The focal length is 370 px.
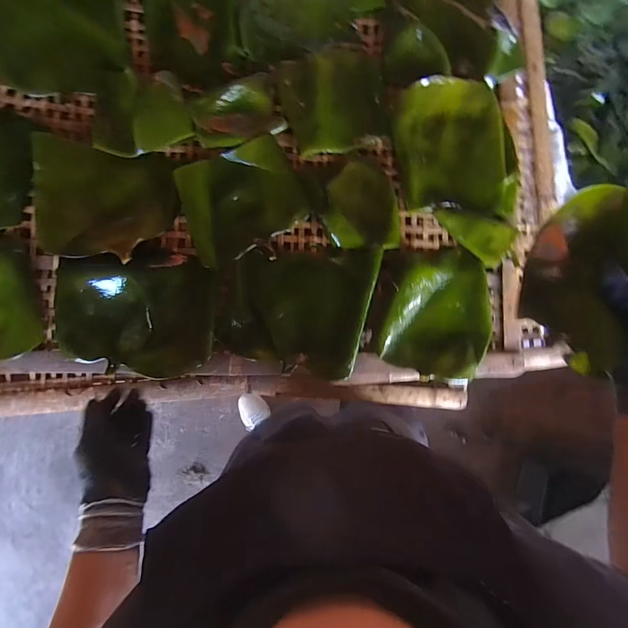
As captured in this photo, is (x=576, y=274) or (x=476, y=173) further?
(x=476, y=173)

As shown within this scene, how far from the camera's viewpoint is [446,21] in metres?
0.605

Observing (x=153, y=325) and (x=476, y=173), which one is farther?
(x=476, y=173)

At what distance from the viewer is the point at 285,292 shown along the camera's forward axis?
0.564m

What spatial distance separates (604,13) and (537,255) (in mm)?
1383

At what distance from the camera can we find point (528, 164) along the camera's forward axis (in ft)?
2.205

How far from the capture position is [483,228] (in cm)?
59.3

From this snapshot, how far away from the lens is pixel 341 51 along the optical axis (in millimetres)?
593

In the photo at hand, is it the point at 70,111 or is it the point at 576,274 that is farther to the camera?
the point at 70,111

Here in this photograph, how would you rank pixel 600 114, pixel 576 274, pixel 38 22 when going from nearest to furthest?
pixel 576 274
pixel 38 22
pixel 600 114

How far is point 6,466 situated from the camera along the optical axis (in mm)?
1433

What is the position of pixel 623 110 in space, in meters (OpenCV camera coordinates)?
(0.984, -0.647, 1.169)

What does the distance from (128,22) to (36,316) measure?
48.6cm

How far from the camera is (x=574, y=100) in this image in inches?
45.72

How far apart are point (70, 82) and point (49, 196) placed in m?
0.178

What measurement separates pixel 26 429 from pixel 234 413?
0.812 metres

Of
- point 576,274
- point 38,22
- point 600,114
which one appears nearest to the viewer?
point 576,274

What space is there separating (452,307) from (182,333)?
0.429 m

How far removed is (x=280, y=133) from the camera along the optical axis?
1.954 feet

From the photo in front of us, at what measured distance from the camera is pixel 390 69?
0.612 metres

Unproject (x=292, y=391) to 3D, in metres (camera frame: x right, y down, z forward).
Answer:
(-0.035, 0.127, 0.605)

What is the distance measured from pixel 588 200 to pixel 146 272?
602 millimetres

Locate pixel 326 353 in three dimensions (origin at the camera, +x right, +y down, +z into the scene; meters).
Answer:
(0.019, 0.060, 0.559)
